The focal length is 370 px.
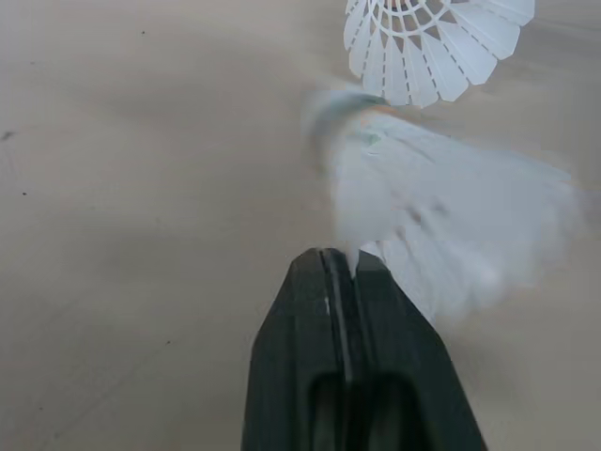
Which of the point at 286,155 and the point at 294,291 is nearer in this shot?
the point at 294,291

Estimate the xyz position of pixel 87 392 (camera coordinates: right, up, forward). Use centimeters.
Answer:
(-5.6, -4.3, 9.5)

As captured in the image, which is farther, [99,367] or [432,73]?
[432,73]

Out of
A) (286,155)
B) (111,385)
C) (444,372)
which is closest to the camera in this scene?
(444,372)

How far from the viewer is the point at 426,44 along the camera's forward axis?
0.493ft

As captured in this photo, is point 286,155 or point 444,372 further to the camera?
point 286,155

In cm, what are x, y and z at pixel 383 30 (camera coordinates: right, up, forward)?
(3.4, 8.3, 15.4)

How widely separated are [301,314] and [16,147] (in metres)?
0.150

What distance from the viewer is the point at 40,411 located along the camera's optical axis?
0.095 metres

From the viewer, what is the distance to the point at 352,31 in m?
0.162

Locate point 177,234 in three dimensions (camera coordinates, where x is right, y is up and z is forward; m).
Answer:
(-0.042, -0.002, 0.122)

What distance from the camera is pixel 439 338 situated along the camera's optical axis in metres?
0.064

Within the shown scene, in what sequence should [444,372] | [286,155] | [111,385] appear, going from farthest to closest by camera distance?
1. [286,155]
2. [111,385]
3. [444,372]

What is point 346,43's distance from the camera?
0.165m

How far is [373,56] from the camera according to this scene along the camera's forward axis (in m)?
0.156

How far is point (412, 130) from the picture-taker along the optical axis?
145mm

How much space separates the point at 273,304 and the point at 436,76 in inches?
4.99

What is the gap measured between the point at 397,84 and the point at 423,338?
120mm

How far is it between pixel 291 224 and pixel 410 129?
0.211 feet

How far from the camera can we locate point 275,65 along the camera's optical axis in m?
0.173

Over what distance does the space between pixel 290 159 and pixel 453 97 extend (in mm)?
77

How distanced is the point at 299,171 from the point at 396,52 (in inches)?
2.63

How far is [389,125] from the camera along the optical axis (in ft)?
0.476
